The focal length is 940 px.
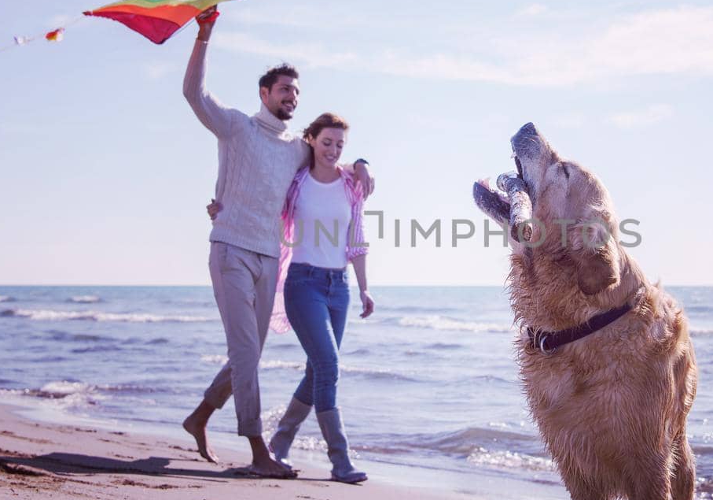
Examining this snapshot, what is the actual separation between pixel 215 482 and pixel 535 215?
9.75 ft

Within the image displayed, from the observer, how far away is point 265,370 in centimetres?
1502

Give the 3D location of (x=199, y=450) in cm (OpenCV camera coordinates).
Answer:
(-114, 147, 711)

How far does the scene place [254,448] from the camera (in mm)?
6292

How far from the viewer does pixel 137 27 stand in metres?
5.55

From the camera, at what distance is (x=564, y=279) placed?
3562 millimetres

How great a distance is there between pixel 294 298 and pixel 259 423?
841mm

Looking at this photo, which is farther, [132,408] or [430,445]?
[132,408]

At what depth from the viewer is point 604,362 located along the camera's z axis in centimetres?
337

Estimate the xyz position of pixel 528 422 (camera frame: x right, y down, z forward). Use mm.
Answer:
(1732, 1734, 9416)

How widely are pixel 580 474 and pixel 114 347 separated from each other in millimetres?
17788

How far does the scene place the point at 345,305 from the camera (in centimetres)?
648

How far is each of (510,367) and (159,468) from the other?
9720mm

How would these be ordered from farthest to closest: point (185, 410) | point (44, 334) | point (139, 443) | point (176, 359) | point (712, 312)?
point (712, 312) > point (44, 334) > point (176, 359) > point (185, 410) > point (139, 443)

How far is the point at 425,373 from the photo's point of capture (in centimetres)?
1468

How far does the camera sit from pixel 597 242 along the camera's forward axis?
3488 mm

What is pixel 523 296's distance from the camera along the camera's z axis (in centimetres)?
374

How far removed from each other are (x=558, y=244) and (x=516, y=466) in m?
4.43

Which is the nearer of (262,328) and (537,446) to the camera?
(262,328)

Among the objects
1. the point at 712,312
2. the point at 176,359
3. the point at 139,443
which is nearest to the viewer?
the point at 139,443

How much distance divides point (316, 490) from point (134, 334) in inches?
791

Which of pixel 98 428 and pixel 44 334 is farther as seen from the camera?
pixel 44 334

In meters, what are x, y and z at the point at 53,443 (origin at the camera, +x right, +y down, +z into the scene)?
(-2.26, 1.45, 7.42)
